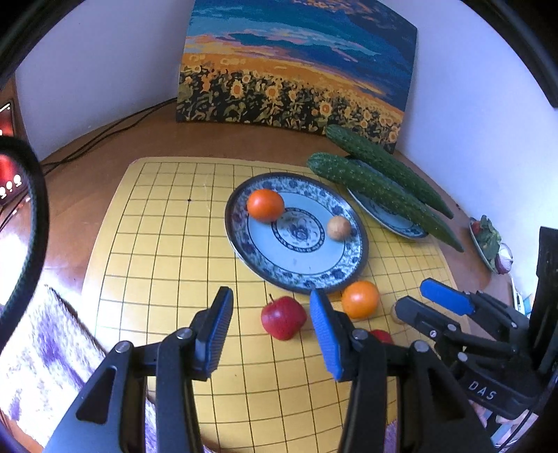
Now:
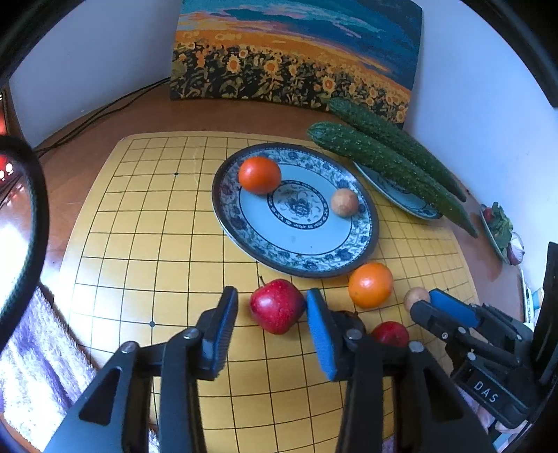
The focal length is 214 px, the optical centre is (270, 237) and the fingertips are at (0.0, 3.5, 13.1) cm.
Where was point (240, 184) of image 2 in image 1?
[248, 212]
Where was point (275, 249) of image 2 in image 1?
[280, 271]
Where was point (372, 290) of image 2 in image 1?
[362, 303]
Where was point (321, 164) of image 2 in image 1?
[318, 191]
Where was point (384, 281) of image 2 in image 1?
[373, 295]
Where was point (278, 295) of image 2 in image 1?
[285, 308]
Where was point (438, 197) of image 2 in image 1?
[424, 218]
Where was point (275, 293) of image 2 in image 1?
[282, 307]
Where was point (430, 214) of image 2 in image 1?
[417, 233]
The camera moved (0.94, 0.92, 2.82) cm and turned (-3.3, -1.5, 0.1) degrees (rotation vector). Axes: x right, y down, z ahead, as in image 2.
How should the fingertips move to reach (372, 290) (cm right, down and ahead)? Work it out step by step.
Same point in image 1: (362, 303)
Lens distortion: too large to triangulate
Depth ≈ 12.8 cm
Right of the camera ≈ 6.8 cm
Down from the camera ≈ 3.5 cm
Offset = (right, down, depth) - fingertips = (6.8, 3.5, 12.8) - (0.0, 3.5, 13.1) = (6.8, 0.0, -0.3) cm
Between the fingers? no
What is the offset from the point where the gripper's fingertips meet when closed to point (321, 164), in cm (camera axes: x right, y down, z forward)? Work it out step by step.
Same point in image 1: (318, 191)
Lens distortion: too large to triangulate
Depth ≈ 21.8 cm
Right of the camera ≈ 5.5 cm
Down from the camera ≈ -8.0 cm
Offset = (right, down, depth) - fingertips = (5.5, -8.0, 21.8) - (0.0, 3.5, 13.1) = (5.5, -11.5, 8.7) cm
Between the fingers? no
